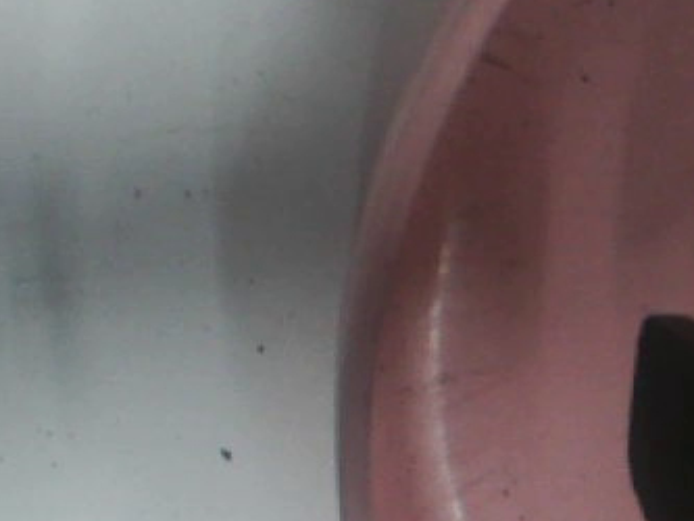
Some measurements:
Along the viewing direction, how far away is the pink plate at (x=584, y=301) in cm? 15.2
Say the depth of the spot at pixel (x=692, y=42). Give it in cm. 14.2
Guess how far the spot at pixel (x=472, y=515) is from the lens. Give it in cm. 16.0
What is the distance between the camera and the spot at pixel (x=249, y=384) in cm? 16.0
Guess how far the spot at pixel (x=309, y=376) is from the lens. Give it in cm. 16.2
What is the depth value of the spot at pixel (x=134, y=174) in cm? 14.5
